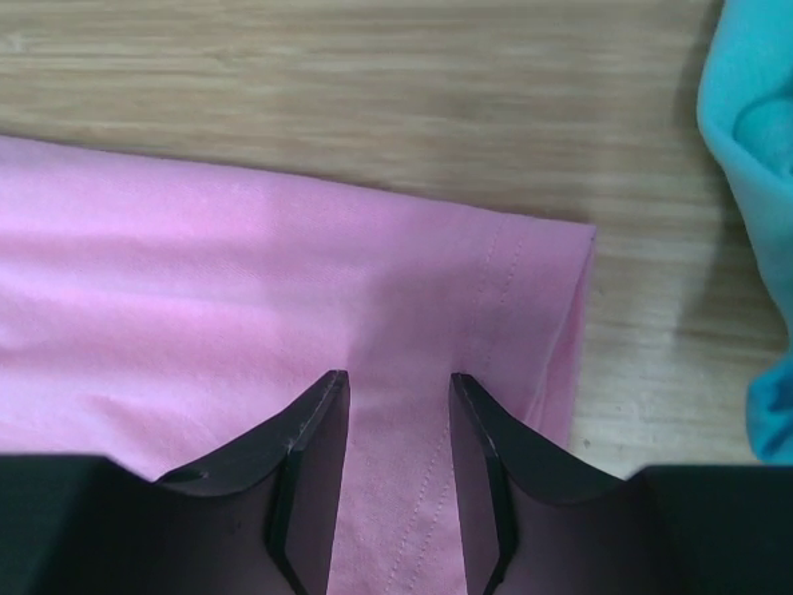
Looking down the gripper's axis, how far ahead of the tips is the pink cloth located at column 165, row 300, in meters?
0.031
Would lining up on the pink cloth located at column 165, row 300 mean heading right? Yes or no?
No
